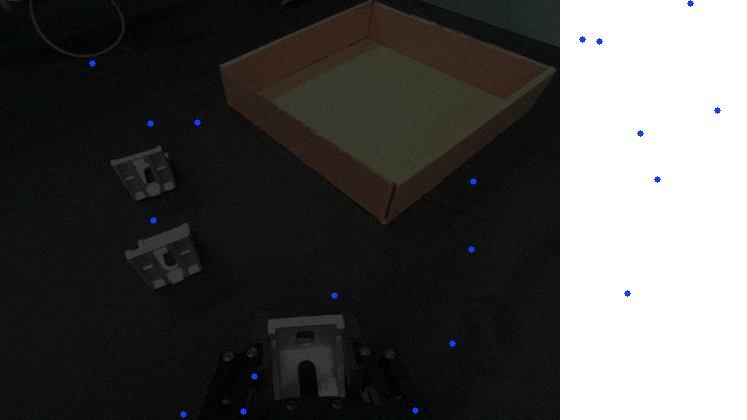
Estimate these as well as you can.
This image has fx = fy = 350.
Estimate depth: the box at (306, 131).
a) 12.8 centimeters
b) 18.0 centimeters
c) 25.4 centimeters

c

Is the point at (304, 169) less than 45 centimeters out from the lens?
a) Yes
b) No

a

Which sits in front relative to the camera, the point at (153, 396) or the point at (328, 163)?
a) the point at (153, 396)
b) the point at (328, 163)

a

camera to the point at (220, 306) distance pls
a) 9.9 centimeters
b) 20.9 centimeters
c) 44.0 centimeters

b

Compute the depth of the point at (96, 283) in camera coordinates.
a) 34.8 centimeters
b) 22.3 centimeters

b

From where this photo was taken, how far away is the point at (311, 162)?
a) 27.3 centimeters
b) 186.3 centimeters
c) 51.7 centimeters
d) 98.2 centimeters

a

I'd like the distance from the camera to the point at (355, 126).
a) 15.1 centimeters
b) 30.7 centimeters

b

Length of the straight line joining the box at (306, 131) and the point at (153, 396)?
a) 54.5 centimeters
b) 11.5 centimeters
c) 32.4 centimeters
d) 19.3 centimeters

d

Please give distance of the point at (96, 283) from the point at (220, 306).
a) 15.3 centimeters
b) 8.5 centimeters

b

